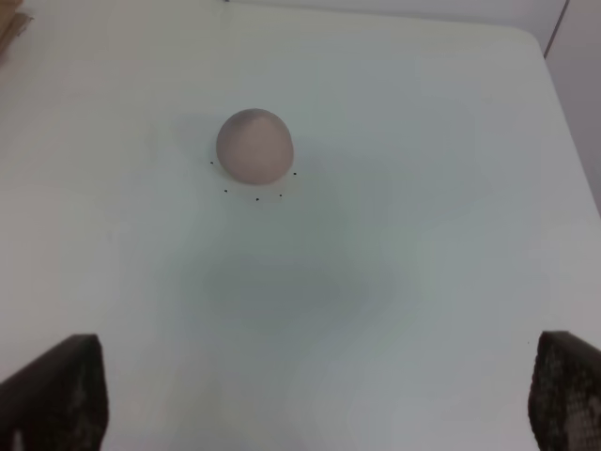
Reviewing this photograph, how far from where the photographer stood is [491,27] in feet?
2.300

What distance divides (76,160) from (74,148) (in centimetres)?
1.5

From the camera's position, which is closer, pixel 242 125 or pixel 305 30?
pixel 242 125

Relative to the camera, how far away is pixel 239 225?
1.572ft

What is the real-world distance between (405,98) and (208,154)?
0.218 meters

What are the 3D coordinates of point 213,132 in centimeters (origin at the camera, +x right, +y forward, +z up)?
(-8.6, 55.1, 9.0)

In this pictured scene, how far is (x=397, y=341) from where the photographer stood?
1.366 ft

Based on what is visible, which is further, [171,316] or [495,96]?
[495,96]

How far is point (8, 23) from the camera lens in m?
0.594

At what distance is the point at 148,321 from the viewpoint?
41.5cm

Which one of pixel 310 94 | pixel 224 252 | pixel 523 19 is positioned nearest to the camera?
pixel 224 252

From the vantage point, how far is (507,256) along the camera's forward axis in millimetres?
473

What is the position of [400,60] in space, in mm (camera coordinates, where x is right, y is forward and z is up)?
(110, 646, 186)

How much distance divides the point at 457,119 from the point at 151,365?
382 mm

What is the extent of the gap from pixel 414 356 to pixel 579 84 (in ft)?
1.528

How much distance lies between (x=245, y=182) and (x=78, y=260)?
0.501 feet

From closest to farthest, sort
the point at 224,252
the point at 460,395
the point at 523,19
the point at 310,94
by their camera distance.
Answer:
the point at 460,395
the point at 224,252
the point at 310,94
the point at 523,19

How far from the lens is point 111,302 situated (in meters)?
0.424

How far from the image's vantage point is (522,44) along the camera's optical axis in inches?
26.76

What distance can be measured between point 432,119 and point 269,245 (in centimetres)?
23.2

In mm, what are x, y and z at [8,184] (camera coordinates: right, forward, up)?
(-251, 493, 36)

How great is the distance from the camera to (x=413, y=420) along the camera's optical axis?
379mm
